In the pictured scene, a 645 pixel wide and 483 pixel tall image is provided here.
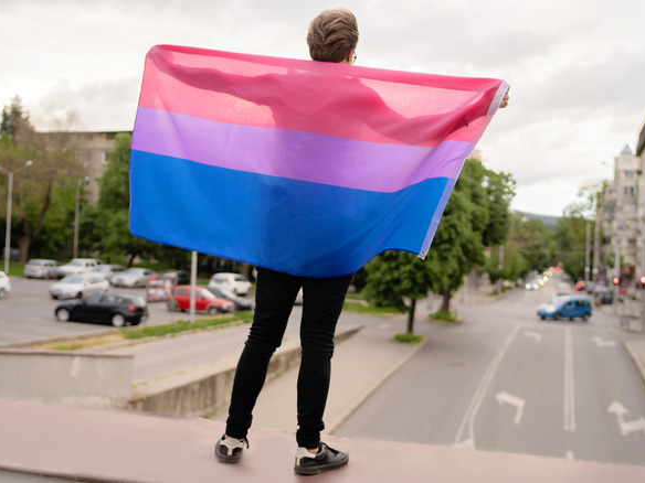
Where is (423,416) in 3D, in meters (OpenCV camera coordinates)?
(2.99, 5.17, 18.70)

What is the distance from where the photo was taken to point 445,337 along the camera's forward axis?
3484 centimetres

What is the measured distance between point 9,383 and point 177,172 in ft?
27.1

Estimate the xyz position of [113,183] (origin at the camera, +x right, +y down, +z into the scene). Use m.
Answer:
(-21.12, -5.86, 63.74)

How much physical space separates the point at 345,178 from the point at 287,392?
16.9 m

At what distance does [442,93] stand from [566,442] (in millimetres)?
15421

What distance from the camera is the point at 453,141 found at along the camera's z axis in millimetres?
3102

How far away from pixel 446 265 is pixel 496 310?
30.2 metres

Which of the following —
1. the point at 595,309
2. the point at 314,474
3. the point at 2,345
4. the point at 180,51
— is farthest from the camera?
the point at 595,309

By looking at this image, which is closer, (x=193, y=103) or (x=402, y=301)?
(x=193, y=103)

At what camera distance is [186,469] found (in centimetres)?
274

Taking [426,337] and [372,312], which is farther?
[372,312]

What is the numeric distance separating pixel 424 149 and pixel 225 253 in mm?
1099

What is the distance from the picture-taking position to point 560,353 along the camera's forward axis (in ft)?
99.2

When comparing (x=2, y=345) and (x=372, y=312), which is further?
(x=372, y=312)

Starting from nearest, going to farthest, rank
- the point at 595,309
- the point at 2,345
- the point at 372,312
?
the point at 2,345
the point at 372,312
the point at 595,309

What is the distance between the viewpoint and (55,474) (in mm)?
2613

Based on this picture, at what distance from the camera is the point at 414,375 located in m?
24.5

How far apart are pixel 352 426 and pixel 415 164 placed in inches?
604

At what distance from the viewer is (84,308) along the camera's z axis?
2853cm

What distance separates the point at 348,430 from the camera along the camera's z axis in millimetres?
16846

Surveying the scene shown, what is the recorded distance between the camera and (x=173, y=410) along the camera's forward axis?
13.6 meters

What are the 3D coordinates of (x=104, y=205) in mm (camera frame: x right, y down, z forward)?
(-22598, -3721, 65422)
